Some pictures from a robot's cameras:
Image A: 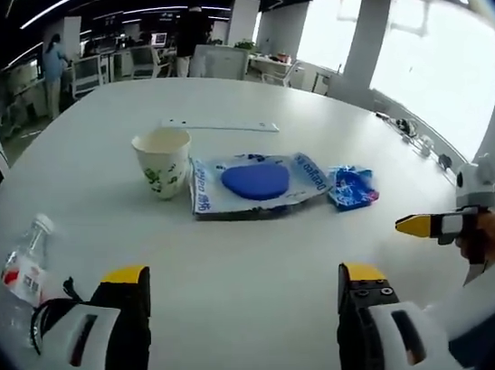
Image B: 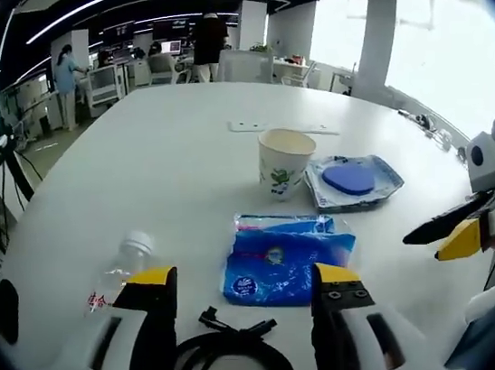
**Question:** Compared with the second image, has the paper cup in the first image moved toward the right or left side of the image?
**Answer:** Left

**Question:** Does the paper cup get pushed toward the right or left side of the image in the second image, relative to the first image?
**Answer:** Right

